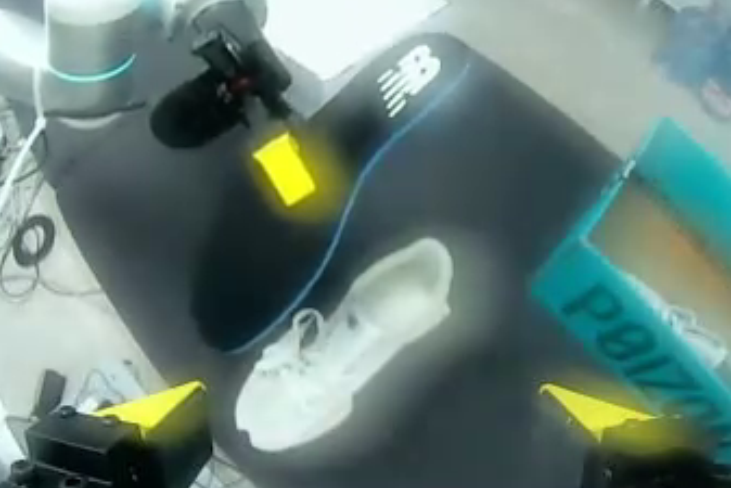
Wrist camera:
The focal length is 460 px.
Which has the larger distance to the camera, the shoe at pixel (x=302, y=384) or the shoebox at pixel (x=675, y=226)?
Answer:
The shoebox.
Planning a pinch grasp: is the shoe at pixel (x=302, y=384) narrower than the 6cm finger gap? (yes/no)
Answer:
No.
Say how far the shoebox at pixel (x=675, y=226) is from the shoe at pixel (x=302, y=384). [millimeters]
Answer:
606mm.
